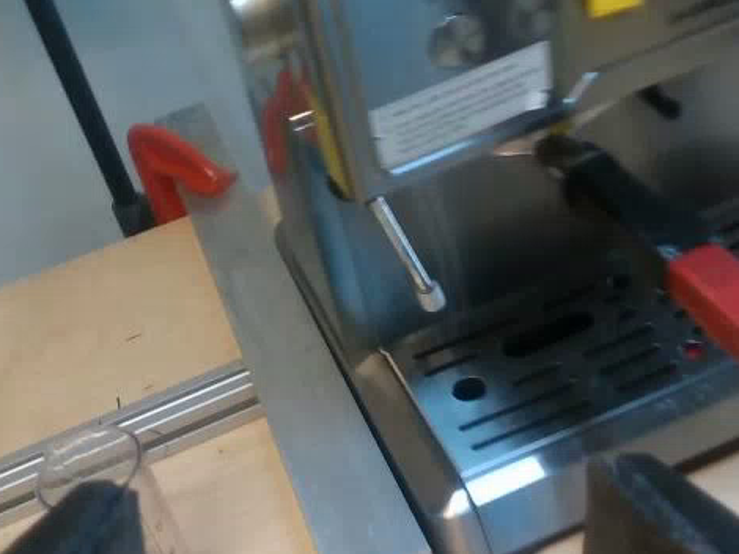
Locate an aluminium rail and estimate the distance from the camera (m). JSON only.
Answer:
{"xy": [19, 472], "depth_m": 0.593}

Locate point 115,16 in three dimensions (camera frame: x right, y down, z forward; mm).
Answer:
(-331, -339, 1256)

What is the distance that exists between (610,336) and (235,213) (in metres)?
0.320

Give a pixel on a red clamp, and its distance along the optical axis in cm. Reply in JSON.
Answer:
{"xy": [176, 161], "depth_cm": 76.1}

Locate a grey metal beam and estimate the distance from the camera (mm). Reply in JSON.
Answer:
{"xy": [286, 378], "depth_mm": 564}

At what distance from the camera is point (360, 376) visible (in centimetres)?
54.7

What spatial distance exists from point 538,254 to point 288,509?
208 mm

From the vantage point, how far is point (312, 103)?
37.2 cm

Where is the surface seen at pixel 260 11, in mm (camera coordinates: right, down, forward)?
(-43, -104, 380)

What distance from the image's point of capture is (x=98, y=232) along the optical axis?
1.397 meters

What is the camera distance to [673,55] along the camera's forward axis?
375 millimetres

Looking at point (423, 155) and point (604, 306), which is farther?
point (604, 306)

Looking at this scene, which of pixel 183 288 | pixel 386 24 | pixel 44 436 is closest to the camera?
pixel 386 24

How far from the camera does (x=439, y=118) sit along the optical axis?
35.5 centimetres

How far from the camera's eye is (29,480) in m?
0.589

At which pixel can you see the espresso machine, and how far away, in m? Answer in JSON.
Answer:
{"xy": [507, 63], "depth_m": 0.352}

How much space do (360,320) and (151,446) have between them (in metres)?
0.169

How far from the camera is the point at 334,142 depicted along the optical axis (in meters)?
0.359

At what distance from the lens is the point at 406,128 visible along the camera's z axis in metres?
0.353

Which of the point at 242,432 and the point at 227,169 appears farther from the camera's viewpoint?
the point at 227,169

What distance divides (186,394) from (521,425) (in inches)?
9.16
